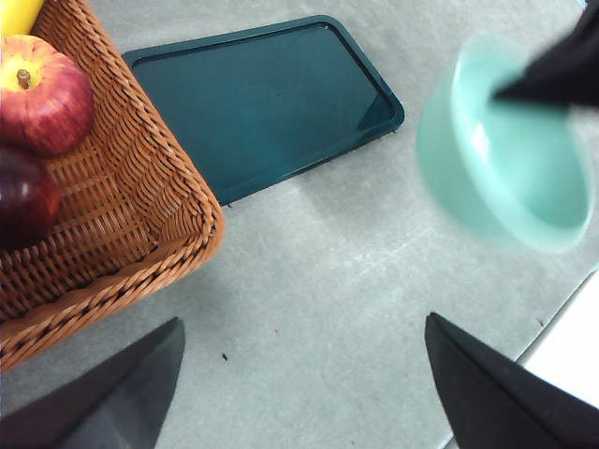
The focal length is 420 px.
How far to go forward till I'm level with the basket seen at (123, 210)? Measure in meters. 0.192 meters
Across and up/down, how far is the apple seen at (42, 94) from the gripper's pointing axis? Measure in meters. 0.160 meters left, then 0.055 meters up
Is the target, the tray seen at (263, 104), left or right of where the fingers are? left
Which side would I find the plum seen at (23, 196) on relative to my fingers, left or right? left
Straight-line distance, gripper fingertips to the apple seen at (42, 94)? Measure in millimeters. 236 millimeters
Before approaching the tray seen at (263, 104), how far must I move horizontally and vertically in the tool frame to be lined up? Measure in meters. 0.043 meters left, then 0.037 meters up
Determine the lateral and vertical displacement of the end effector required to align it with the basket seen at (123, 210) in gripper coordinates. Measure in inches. 5.4 inches left, then 1.1 inches down
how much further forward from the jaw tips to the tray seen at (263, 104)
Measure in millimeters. 323 millimeters
